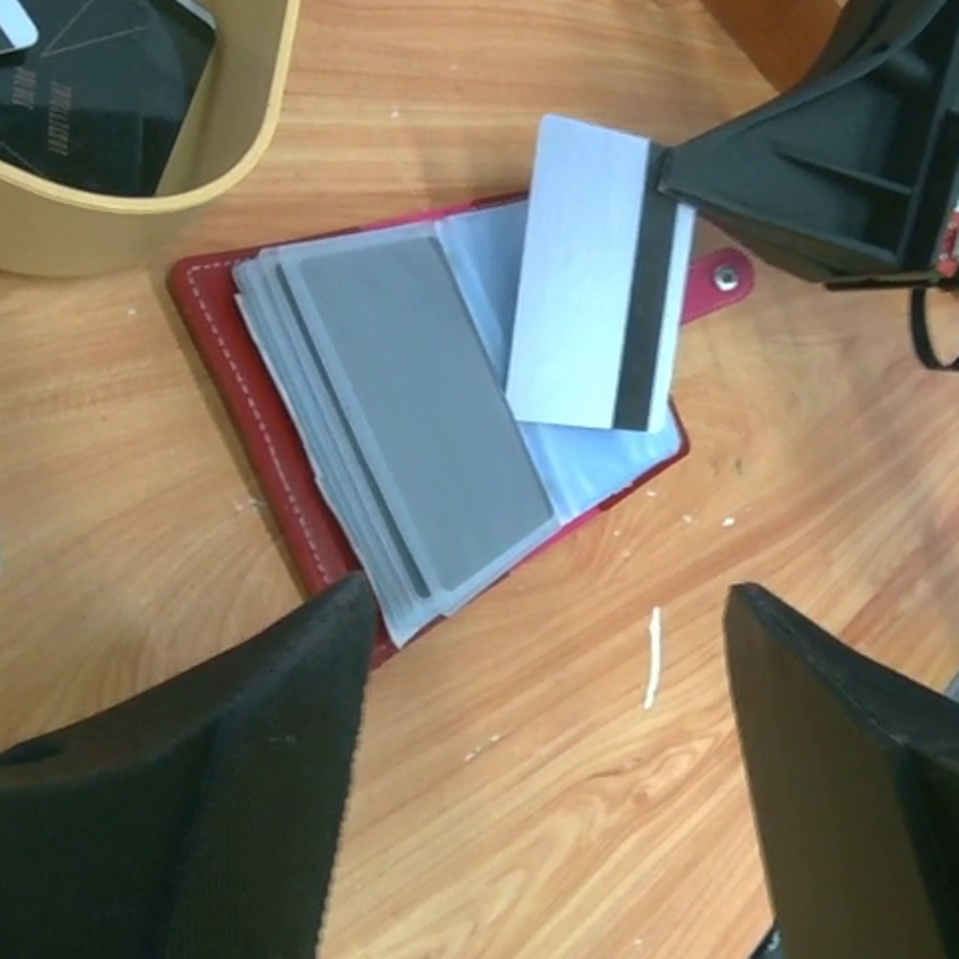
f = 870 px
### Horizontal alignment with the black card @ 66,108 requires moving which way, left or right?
Left.

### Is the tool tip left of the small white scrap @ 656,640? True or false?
True.

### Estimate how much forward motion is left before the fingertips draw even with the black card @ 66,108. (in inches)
3in.

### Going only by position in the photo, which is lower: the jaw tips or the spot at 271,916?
The spot at 271,916.

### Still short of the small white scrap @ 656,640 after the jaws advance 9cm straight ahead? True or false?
False.

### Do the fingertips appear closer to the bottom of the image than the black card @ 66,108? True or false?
True.

